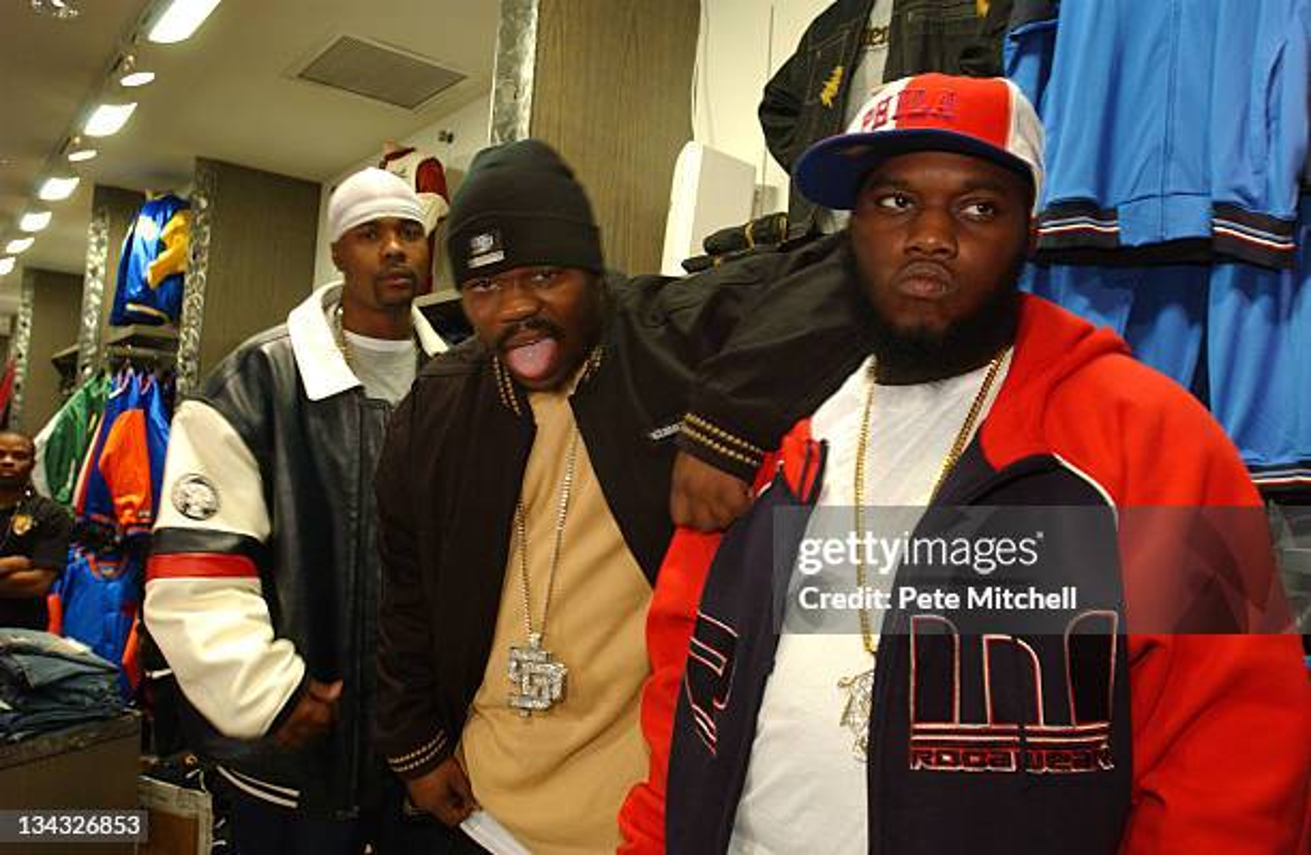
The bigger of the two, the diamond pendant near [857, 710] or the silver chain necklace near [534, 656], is the silver chain necklace.
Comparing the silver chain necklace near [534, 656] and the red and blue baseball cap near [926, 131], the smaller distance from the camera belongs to the red and blue baseball cap.
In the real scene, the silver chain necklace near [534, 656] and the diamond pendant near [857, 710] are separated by 0.52 meters, point to point.
